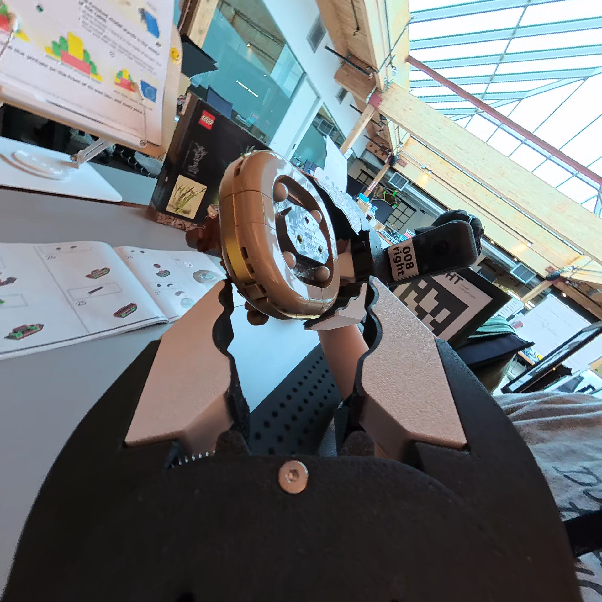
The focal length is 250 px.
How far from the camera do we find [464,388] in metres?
0.072

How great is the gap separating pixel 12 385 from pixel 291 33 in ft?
21.614

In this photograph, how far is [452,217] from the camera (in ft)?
1.444

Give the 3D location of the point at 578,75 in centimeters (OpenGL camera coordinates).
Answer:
(512.3, 416.7, -466.5)

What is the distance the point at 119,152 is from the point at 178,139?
2.357 meters

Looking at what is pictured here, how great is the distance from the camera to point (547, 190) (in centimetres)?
487.7

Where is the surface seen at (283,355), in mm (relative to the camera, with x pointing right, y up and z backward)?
(-33, -104, -481)

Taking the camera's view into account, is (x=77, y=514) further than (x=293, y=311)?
No

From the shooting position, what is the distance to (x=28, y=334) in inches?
10.17

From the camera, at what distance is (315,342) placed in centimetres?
58.3

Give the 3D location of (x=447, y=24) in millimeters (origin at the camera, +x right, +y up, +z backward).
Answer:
(2766, 5203, -4755)

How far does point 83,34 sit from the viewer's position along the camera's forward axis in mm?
368

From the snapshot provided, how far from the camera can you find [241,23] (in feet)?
13.116

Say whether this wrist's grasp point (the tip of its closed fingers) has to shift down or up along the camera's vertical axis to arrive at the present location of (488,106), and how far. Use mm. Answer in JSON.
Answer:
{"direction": "up", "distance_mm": 3832}

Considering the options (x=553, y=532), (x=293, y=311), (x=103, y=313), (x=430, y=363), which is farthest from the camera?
(x=103, y=313)

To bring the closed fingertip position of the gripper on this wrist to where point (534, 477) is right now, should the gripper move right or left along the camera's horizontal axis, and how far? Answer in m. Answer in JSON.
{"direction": "right", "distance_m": 0.050}

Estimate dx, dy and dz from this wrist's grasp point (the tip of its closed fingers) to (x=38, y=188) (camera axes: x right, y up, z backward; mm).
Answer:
(-438, 173, -269)

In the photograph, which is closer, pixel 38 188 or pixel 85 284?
pixel 85 284

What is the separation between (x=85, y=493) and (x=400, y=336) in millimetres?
92

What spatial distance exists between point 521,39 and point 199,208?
7339 mm

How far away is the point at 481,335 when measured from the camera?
3.720 ft

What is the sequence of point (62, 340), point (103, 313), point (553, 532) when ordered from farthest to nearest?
point (103, 313) → point (62, 340) → point (553, 532)

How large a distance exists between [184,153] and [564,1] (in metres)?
6.975

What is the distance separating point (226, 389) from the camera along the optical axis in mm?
72

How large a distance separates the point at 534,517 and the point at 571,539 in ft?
0.726

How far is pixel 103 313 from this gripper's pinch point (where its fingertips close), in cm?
30.5

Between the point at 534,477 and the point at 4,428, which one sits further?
the point at 4,428
